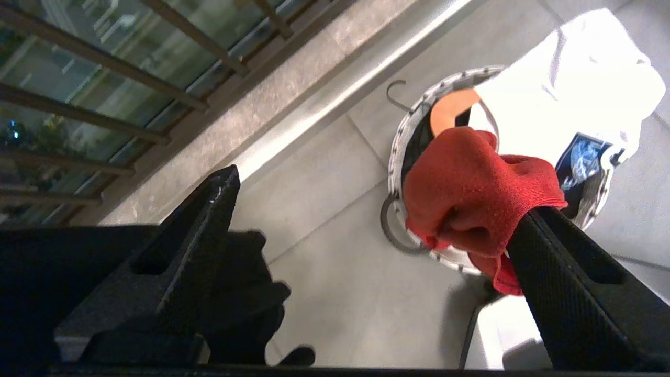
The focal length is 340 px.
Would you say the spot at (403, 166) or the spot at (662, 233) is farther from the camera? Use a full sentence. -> Out of the spot at (403, 166) and the spot at (662, 233), the one further from the camera is the spot at (662, 233).
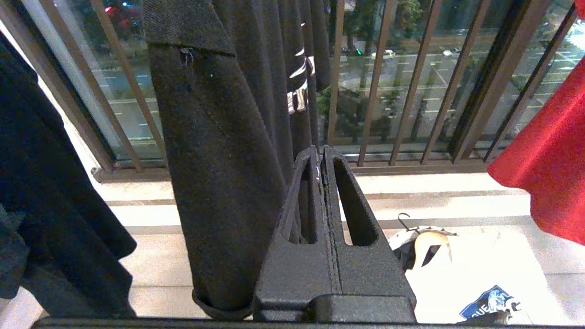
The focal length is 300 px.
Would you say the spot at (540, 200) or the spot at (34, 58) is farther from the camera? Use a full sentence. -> Out of the spot at (540, 200) and the spot at (34, 58), the one further from the camera is the spot at (34, 58).
